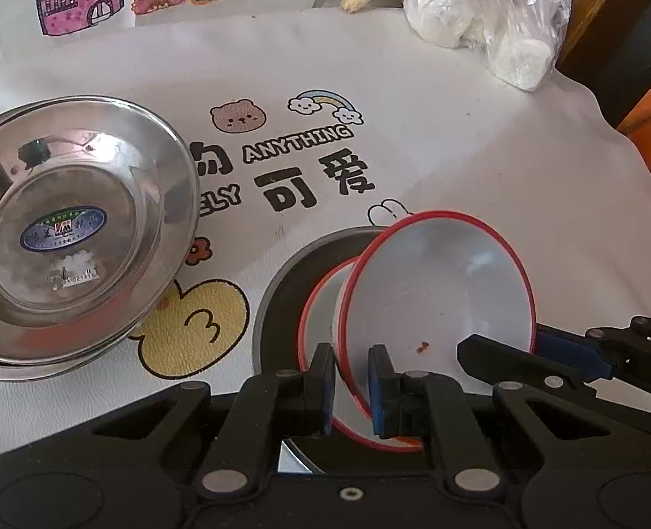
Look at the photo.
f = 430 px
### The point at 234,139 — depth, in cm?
27.3 cm

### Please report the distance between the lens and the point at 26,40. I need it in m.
0.250 m

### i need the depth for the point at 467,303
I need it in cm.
17.4 cm

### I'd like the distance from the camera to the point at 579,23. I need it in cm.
46.3 cm

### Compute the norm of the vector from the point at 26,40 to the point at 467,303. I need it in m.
0.369 m

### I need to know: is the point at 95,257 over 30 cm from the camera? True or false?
False

